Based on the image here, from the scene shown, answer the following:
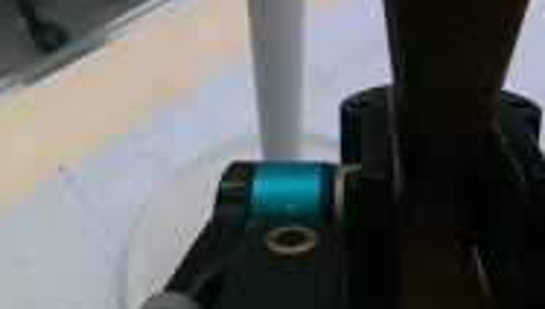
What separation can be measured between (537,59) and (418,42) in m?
0.51

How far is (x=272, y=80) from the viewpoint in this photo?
9.83 inches

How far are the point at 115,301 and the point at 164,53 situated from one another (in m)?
0.21

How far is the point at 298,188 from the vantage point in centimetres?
8.3

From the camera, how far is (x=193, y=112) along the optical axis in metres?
0.51

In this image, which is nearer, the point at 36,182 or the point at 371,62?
the point at 36,182

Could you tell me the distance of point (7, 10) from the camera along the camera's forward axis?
4.630 feet

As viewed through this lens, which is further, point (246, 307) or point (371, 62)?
point (371, 62)

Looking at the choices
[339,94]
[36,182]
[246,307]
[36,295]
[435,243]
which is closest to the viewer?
[246,307]

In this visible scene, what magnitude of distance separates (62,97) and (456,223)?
0.48m

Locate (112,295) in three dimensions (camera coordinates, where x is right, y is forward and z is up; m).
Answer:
(-0.102, 0.441, -0.091)

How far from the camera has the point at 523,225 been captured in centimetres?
7.6

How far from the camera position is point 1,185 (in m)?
0.50

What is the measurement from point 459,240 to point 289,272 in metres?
0.04

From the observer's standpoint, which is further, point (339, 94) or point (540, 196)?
point (339, 94)

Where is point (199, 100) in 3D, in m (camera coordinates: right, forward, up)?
(-0.055, 0.513, 0.043)

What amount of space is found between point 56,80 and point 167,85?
3.55 inches

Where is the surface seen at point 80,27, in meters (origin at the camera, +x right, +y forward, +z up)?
(-0.393, 1.379, 0.267)

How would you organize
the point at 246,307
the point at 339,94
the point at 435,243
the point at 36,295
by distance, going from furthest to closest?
the point at 339,94 → the point at 36,295 → the point at 435,243 → the point at 246,307

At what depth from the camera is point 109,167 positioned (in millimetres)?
488

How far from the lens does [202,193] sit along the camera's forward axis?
46.3 cm

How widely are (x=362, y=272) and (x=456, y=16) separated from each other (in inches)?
1.34

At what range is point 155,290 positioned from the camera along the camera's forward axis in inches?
17.00
